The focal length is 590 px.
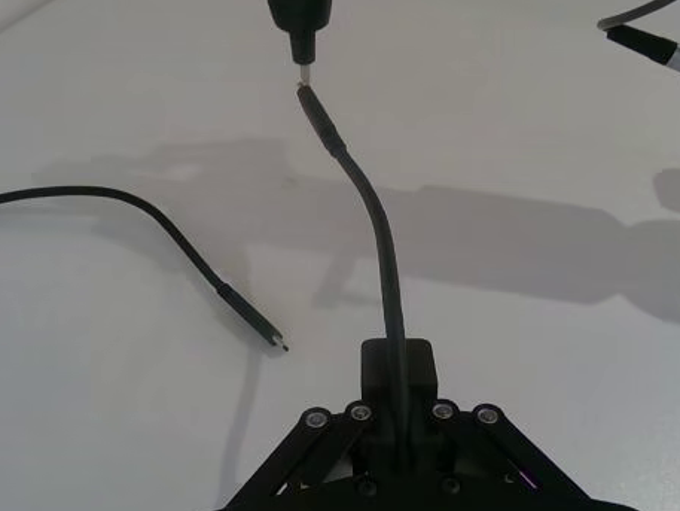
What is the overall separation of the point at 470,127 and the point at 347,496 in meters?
0.298

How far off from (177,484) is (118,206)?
6.58 inches

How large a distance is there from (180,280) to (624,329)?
21.5 centimetres

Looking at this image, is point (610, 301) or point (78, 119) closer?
point (610, 301)

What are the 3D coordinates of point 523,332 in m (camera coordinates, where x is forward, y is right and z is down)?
(0.267, 0.085, 0.036)

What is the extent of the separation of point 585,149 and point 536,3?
7.48 inches

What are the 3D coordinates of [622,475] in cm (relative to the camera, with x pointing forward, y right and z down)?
(22.0, 11.2, 8.8)

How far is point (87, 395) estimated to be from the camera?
0.251 m

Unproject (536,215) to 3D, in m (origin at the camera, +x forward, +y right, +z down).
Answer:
(0.316, 0.107, -0.022)

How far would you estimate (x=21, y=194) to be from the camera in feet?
1.095

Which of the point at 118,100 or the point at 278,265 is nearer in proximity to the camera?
the point at 278,265

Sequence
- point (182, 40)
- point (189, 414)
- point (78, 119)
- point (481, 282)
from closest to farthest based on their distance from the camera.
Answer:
point (189, 414) → point (481, 282) → point (78, 119) → point (182, 40)

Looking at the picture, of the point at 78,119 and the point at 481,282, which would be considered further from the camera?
the point at 78,119

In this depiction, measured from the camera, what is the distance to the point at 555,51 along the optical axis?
42.5 centimetres

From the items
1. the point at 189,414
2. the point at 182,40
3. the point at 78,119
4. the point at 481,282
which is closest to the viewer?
the point at 189,414

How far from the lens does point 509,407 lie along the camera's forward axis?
242 millimetres

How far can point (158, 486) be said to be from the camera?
8.81 inches

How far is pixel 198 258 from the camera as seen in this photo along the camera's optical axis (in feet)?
0.978

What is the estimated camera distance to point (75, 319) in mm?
279

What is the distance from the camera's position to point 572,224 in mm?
310

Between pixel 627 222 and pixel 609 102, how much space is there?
0.367 ft

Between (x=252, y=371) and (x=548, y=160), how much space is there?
8.42 inches

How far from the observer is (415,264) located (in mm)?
297
